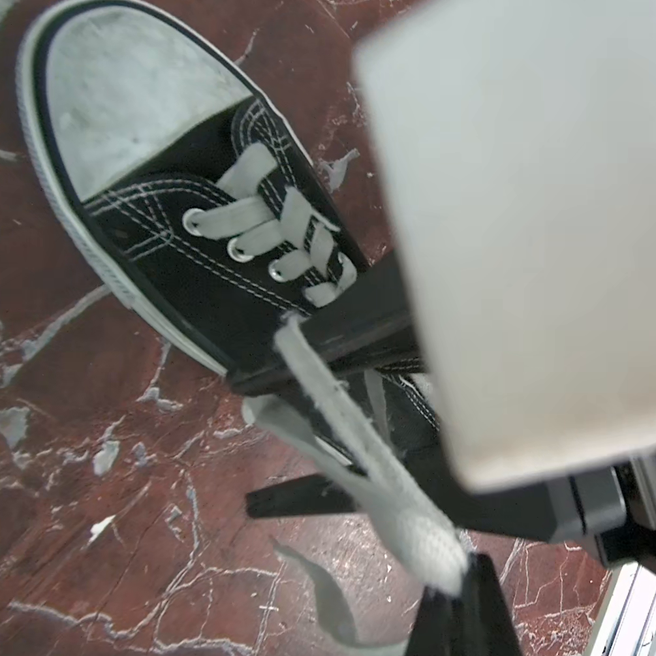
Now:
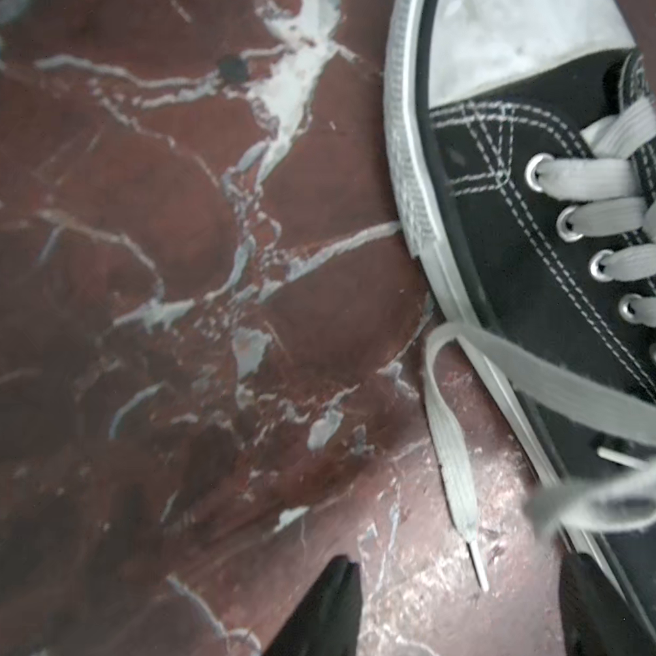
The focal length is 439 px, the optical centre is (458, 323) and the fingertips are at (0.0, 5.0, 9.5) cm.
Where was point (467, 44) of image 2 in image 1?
[89, 147]
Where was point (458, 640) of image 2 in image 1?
[273, 555]
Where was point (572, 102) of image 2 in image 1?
[198, 164]
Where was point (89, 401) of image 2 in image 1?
out of view
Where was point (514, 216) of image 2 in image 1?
[190, 259]
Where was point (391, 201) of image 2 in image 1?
[93, 271]
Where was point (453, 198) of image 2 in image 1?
[133, 263]
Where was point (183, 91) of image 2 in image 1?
out of view
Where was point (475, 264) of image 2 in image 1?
[172, 304]
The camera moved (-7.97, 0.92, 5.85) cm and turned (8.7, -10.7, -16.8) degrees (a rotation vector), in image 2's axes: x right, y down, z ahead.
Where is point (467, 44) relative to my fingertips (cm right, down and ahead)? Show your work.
Match in image 1: (89, 147)
Lens distortion: small
Corrected for the turn = (89, 147) rotated by (-8.7, 10.7, 16.8) degrees = (270, 164)
Parallax in x = 270 − 467 = -197 px
Pixels from centre = 270 − 458 = -188 px
Depth = (focal length × move right − pixels from centre × move ahead) ÷ parallax = (439 × (-7.97) − (-188) × 5.85) ÷ (-197) = (-3498.83 − (-1099.8)) ÷ (-197) = -2399.03 ÷ (-197) = 12.2 cm
Right of the camera ≈ 0.2 cm
Down from the camera ≈ -7.3 cm
Offset = (right, down, depth) − fingertips = (0.2, -7.3, 12.2) − (0.0, 5.0, 9.5) = (0.2, -12.3, 2.7) cm
Between the fingers? no
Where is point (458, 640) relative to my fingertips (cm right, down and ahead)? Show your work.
Match in image 1: (273, 555)
Lens distortion: small
Corrected for the turn = (273, 555) rotated by (-8.7, 10.7, 16.8) degrees = (284, 571)
Parallax in x = 284 − 458 = -174 px
Pixels from centre = 284 − 458 = -174 px
Depth = (focal length × move right − pixels from centre × move ahead) ÷ parallax = (439 × (-7.97) − (-174) × 5.85) ÷ (-174) = (-3498.83 − (-1017.9)) ÷ (-174) = -2480.93 ÷ (-174) = 14.3 cm
Right of the camera ≈ 0.0 cm
Down from the camera ≈ 9.7 cm
Offset = (right, down, depth) − fingertips = (0.0, 9.7, 14.3) − (0.0, 5.0, 9.5) = (0.0, 4.7, 4.8) cm
Between the fingers? no
